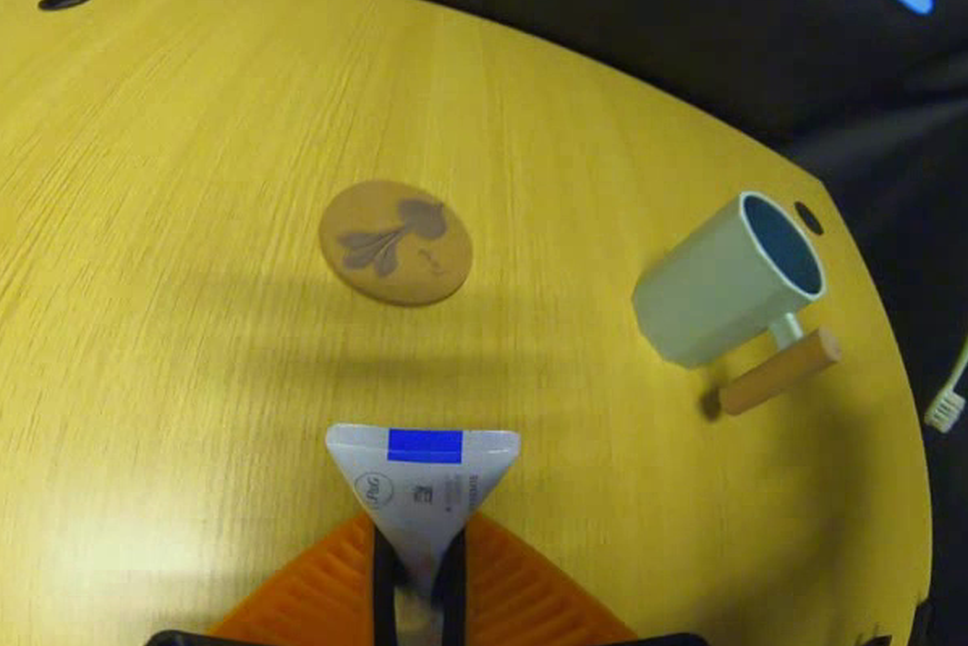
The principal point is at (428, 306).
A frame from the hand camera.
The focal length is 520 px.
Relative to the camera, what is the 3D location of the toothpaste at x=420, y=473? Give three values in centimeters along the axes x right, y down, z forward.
(-0.3, 4.2, 11.0)
